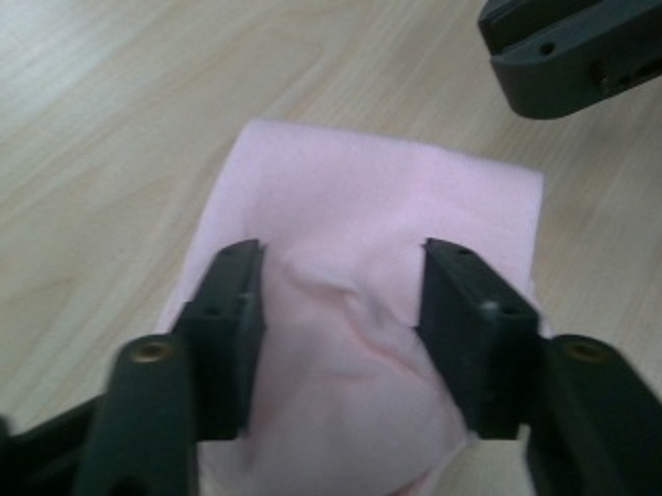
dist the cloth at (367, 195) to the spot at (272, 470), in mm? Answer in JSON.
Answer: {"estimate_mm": 62}
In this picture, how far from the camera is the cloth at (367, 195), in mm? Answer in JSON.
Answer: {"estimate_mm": 105}
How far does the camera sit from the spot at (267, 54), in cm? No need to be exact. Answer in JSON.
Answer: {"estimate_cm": 16}
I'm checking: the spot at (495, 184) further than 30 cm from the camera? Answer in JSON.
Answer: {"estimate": false}
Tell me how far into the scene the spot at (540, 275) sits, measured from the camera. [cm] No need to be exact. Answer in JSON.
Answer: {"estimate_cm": 13}
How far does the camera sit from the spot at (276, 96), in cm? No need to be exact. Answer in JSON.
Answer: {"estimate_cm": 15}
